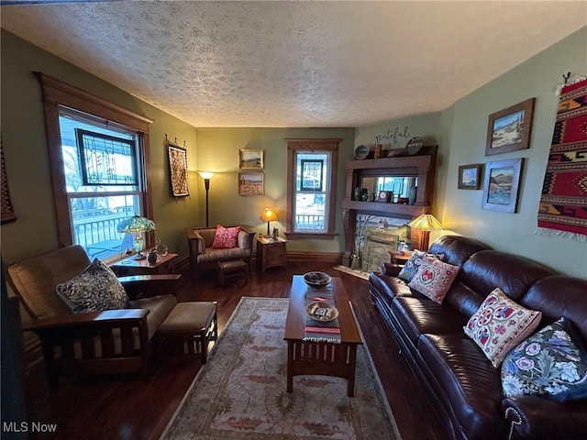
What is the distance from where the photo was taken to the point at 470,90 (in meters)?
2.64

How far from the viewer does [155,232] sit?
11.1 ft

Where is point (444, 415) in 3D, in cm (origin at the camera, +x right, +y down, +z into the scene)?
(89, 116, 144)

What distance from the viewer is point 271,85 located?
2.53m

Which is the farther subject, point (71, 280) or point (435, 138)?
point (435, 138)

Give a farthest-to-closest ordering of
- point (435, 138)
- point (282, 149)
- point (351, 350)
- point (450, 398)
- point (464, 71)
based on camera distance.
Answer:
point (282, 149) > point (435, 138) > point (464, 71) > point (351, 350) > point (450, 398)

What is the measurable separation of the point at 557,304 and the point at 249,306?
8.66ft

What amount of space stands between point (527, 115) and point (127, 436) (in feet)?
12.0

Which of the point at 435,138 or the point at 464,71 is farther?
the point at 435,138

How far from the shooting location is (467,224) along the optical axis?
109 inches

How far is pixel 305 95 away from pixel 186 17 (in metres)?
1.53

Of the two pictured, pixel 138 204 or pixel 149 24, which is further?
pixel 138 204

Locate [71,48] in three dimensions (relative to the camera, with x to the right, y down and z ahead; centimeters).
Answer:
(-171, -132, 187)

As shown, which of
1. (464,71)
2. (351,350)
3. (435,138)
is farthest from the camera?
(435,138)

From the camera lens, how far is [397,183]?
12.5ft

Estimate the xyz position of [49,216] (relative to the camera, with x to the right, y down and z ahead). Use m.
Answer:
(-2.02, -0.03, 2.02)

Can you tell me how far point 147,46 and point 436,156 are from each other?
3.45m

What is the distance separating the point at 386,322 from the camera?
2.52 metres

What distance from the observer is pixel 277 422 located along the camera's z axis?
1520 millimetres

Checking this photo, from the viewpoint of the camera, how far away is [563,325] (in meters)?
1.33

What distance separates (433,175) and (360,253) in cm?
174

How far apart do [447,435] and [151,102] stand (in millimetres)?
4241

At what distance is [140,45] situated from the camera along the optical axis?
1.81 metres
